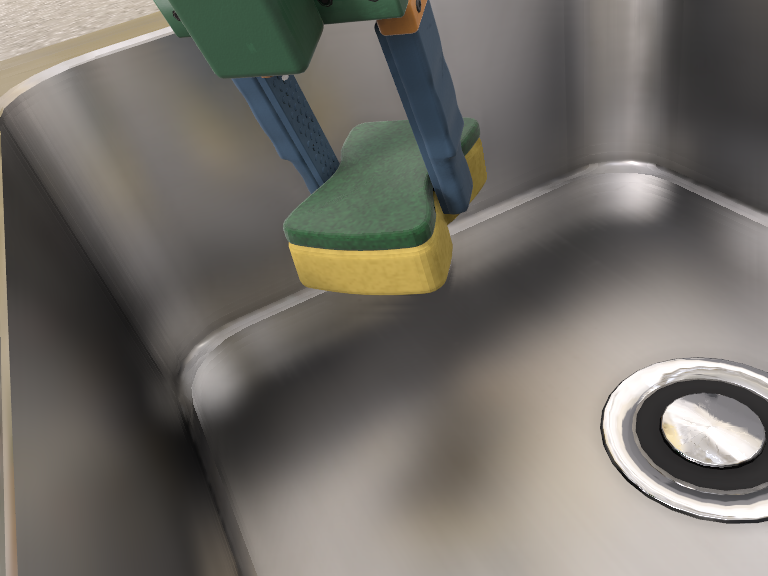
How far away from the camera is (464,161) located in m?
0.29

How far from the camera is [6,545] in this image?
10.8 cm

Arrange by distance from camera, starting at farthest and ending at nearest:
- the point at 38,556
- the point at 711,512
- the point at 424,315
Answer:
the point at 424,315 → the point at 711,512 → the point at 38,556

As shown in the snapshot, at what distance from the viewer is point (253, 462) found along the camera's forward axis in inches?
13.38

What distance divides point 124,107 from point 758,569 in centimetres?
34.3

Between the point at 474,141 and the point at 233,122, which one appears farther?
the point at 233,122

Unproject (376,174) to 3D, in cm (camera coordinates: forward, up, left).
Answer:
(30.3, 4.9, 0.3)

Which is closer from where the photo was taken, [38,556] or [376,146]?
[38,556]

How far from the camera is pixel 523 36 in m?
0.43

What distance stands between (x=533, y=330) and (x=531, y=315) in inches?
0.50

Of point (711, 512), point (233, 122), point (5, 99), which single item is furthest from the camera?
point (233, 122)

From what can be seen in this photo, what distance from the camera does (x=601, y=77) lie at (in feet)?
1.52

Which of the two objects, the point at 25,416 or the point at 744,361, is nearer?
the point at 25,416

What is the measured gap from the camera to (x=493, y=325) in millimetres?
385

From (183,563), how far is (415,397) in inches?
6.55

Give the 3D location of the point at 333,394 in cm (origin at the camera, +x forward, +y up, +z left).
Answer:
(36.7, -5.6, 2.6)

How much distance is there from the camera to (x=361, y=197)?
291 millimetres

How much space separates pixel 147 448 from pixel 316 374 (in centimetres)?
14.8

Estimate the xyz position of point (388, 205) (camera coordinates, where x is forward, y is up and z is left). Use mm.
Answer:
(281, 33, -2)

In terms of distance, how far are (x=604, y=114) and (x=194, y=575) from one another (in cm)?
39.3

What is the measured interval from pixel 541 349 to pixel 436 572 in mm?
133

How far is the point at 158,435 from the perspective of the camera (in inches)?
10.76

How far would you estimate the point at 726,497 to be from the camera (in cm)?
27.6
